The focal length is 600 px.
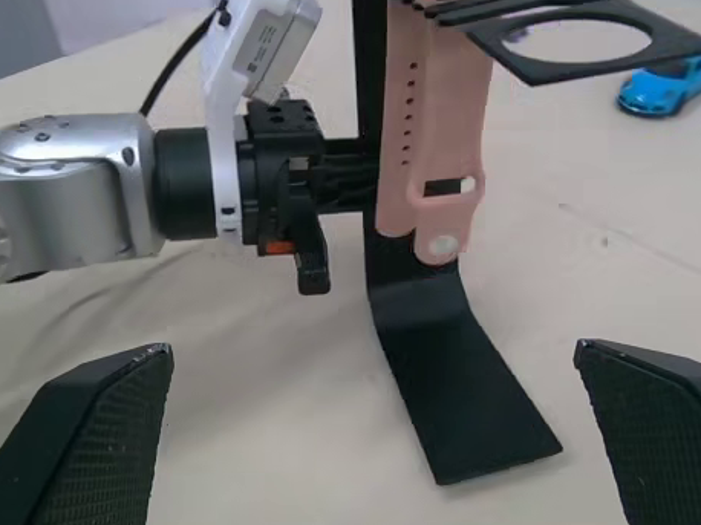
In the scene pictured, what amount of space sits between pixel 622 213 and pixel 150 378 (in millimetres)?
365

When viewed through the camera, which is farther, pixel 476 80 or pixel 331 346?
pixel 331 346

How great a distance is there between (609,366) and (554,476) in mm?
186

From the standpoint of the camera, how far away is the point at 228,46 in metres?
0.220

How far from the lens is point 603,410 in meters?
0.098

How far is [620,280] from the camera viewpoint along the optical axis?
1.124ft

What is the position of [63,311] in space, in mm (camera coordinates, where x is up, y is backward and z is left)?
(-30, -351, 172)

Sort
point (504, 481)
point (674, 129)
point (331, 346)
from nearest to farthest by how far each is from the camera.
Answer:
point (504, 481) < point (331, 346) < point (674, 129)

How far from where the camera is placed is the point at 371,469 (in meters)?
0.267

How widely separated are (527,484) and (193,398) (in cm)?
16.4

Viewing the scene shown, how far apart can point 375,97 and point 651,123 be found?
32.7 centimetres

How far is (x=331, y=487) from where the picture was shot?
26.0 cm

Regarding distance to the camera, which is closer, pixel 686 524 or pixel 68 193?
pixel 686 524

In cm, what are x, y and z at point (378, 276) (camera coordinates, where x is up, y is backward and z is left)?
(-0.8, -31.9, -1.5)

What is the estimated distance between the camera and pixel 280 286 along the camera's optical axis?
14.15 inches

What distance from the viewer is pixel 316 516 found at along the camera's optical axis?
0.250m

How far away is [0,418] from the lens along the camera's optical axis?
29.4 cm

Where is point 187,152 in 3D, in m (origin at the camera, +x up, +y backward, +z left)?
(0.044, -0.240, 0.065)

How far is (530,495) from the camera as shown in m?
0.253

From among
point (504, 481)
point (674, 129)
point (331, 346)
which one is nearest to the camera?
point (504, 481)

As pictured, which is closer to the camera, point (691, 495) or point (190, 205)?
point (691, 495)

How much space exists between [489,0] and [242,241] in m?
0.131

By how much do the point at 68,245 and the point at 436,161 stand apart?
0.148 metres
